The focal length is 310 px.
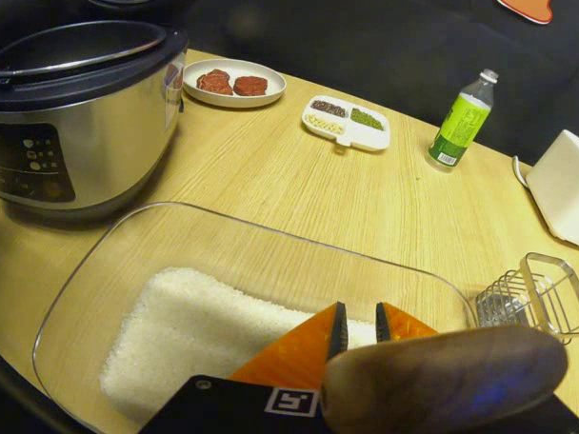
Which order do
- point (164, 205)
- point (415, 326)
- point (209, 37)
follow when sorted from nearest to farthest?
point (415, 326) < point (164, 205) < point (209, 37)

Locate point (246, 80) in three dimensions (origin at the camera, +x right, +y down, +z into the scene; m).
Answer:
(-0.101, -0.309, 0.565)

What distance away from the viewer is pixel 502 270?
322 mm

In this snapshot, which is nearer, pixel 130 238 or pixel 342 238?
pixel 130 238

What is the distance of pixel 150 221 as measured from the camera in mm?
300

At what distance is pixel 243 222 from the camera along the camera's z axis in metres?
0.327

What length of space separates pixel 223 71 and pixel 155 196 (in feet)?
1.336

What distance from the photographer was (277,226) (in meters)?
0.331

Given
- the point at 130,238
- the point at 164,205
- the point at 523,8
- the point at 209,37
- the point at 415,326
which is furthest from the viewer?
the point at 209,37

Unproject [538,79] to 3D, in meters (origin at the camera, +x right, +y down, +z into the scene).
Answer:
(0.583, -0.361, 0.474)

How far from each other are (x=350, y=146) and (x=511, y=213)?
316 millimetres

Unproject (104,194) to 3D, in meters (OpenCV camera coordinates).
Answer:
(-0.173, -0.015, 0.244)

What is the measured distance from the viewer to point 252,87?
55.2cm

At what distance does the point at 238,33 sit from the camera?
0.636 meters

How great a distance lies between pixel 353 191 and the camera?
402mm

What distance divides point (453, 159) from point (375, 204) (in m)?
0.205

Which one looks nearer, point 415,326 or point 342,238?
point 415,326

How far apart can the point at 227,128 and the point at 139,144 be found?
0.232 metres

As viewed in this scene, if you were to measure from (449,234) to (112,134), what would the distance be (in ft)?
1.319

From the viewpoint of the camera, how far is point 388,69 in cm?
60.2

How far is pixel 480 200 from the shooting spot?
1.440ft

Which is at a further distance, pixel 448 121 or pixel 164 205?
pixel 448 121

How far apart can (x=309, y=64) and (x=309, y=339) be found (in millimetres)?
713
